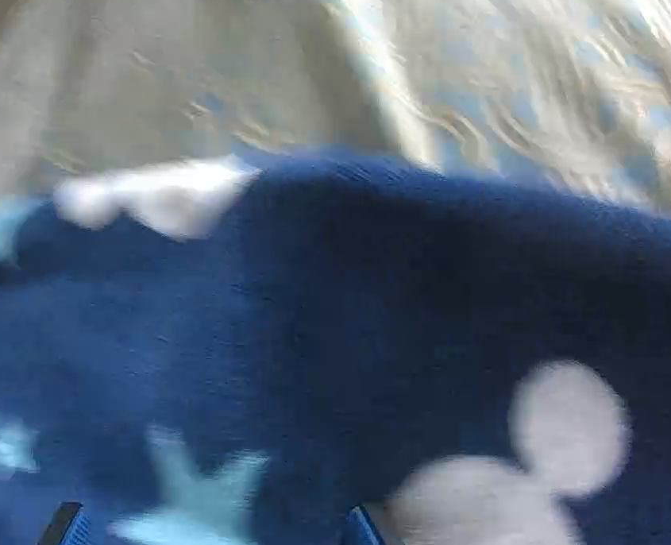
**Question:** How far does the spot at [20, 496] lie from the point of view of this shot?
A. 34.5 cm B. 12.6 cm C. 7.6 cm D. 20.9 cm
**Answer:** B

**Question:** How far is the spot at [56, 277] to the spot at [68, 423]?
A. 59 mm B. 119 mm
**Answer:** A

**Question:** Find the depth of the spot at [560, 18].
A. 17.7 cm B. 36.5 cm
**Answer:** A

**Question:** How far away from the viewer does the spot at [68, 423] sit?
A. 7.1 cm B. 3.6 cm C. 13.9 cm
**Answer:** C

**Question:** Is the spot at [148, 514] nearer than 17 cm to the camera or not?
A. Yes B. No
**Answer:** A

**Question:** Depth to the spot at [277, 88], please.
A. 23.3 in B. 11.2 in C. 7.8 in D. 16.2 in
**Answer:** C

